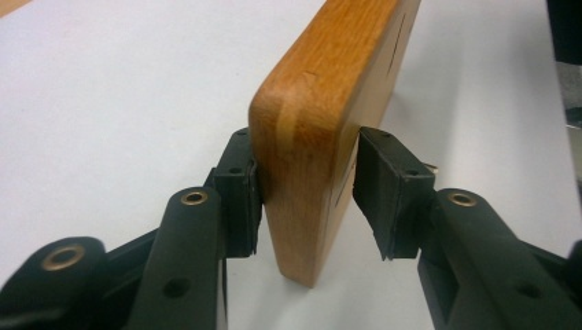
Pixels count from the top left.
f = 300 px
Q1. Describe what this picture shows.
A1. Two dark gripper fingers are positioned on either side of a brown wooden piece with rounded corners, over a pale surface.

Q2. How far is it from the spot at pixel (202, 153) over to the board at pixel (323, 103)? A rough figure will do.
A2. 15 cm.

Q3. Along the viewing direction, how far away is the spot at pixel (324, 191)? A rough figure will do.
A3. 8 cm.

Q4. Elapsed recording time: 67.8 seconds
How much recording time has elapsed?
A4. 67.8 seconds

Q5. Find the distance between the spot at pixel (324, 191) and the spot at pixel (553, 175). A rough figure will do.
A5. 21 cm.

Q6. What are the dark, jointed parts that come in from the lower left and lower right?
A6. They are the fingers of a gripper.

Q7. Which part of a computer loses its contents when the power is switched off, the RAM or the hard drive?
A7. The RAM loses its contents when the power is switched off.

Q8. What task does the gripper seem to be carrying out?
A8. Gripping a wooden object

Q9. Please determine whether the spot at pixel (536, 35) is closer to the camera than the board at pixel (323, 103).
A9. No.

